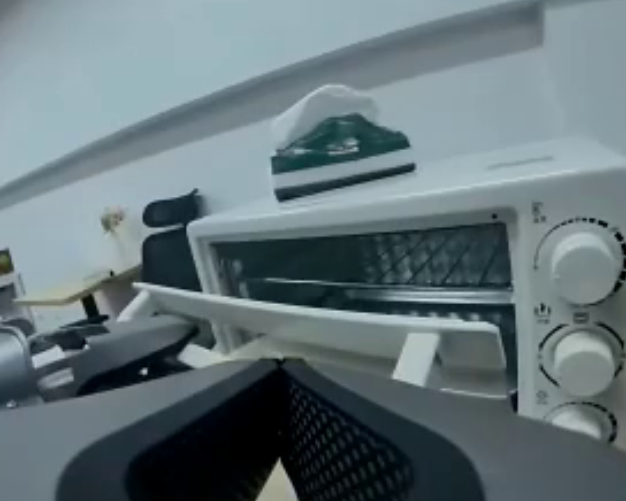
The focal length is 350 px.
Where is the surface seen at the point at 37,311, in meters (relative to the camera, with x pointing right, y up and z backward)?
(-2.312, -0.600, -2.488)

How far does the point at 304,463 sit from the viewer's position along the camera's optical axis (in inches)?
4.01

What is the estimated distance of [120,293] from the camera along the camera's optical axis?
1.838 metres

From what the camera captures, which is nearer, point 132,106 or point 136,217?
point 132,106

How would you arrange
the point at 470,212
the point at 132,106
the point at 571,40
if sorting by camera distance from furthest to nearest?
the point at 132,106
the point at 571,40
the point at 470,212

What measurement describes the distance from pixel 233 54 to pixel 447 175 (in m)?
1.313

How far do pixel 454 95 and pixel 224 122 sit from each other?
99.8 cm

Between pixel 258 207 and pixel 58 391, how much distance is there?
0.270 meters

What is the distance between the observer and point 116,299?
1.868 meters

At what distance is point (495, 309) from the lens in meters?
0.426

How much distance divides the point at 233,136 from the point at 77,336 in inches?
57.27

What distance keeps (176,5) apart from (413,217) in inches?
64.45

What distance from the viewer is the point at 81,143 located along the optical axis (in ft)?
5.377

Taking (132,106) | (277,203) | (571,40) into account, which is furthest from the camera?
(132,106)

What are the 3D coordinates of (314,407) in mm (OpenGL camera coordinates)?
(1, -46, -99)

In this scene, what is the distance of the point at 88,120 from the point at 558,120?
2219 mm

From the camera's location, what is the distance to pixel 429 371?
158mm

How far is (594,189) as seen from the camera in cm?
15.6

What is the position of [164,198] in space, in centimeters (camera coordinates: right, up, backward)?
(-77.1, 25.6, -169.6)

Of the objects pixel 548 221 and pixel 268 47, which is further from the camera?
pixel 268 47

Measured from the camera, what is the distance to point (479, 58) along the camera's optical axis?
1123 mm

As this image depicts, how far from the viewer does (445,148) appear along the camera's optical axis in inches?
49.78

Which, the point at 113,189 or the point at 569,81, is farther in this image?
the point at 113,189
